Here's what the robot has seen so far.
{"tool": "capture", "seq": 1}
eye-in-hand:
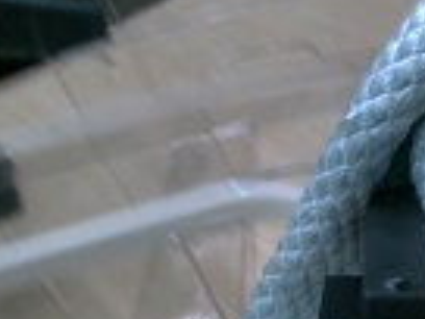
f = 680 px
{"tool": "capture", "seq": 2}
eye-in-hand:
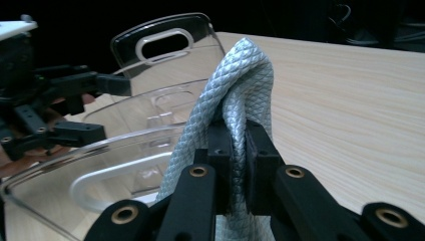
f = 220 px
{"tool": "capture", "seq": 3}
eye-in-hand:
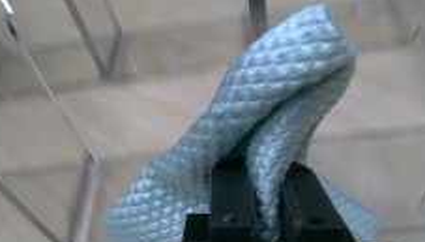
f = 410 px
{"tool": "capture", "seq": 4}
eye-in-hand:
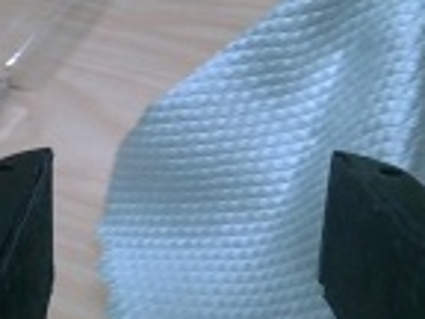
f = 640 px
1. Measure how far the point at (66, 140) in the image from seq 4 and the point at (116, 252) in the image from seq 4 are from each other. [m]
around 0.054 m
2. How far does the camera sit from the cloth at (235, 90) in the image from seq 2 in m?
around 0.093 m
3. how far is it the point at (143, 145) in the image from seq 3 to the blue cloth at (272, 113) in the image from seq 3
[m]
around 0.113 m
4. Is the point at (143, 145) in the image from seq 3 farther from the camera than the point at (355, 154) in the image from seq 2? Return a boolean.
false
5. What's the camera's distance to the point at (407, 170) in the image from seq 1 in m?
around 0.095 m
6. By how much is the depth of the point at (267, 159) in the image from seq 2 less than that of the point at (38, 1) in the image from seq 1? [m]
0.196 m
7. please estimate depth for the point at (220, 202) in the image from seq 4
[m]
around 0.162 m
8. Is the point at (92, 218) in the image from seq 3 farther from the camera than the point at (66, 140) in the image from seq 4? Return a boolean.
false
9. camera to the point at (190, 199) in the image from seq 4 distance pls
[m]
around 0.163 m
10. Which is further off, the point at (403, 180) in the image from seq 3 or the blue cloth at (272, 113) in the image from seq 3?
the point at (403, 180) in the image from seq 3
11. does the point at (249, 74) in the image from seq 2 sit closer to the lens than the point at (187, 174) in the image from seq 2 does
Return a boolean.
false
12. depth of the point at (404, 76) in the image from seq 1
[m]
around 0.085 m
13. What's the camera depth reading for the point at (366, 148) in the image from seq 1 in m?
around 0.089 m
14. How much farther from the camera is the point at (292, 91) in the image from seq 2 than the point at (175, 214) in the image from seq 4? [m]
0.192 m
